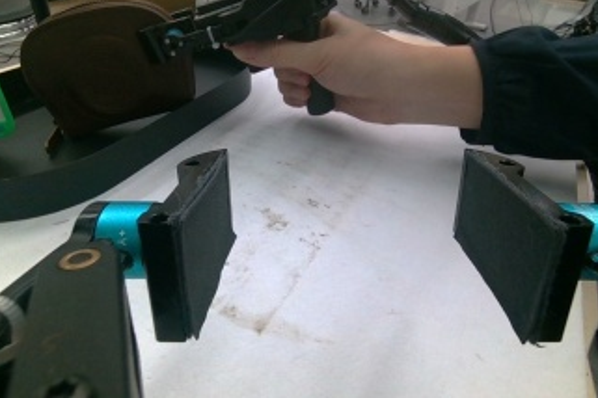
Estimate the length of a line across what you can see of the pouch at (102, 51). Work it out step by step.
Actual size ~ 8.4 cm
Edge pixels: (89, 4), (123, 121)
Apparent size = sqrt((123 - 89)**2 + (121 - 4)**2) = 122 px
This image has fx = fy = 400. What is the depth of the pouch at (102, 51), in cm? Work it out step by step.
Depth = focal length * actual size / apparent size = 400 * 8.4 / 122 = 27.5 cm
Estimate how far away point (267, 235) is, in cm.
24.1
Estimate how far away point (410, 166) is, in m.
0.316
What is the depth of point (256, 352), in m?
0.180
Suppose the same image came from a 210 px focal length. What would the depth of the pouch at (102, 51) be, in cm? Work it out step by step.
Depth = focal length * actual size / apparent size = 210 * 8.4 / 122 = 14.5 cm
